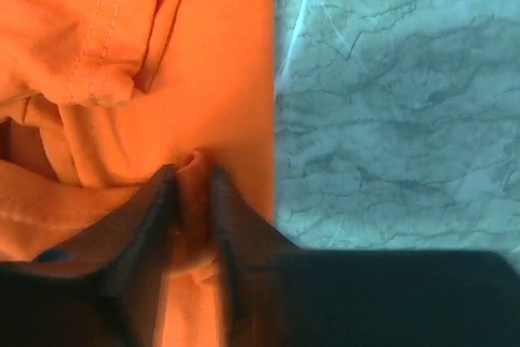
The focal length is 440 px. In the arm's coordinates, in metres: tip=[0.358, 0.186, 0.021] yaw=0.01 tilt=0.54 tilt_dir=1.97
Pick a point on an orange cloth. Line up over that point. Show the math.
Orange cloth: pixel (58, 18)
Spot straight below the gripper: (191, 177)
Gap right in the picture ≈ -0.039 m
Gap up in the picture ≈ 0.052 m
Picture right, in the arm's axes = (cos(yaw), sin(yaw)) = (cos(0.01), sin(0.01)) = (1.000, 0.010)
Picture up, in the arm's axes = (-sin(yaw), cos(yaw)) = (-0.010, 1.000)
Move = gap right × picture right + gap up × picture up = -0.039 × (1.000, 0.010) + 0.052 × (-0.010, 1.000) = (-0.040, 0.052) m
New position = tip + move = (0.358, 0.186) + (-0.040, 0.052) = (0.318, 0.238) m
Distance to move = √((-0.040)² + 0.052²) = 0.066 m
Lined up before the move (within 0.02 m)? 0.066 ≥ 0.02, so no
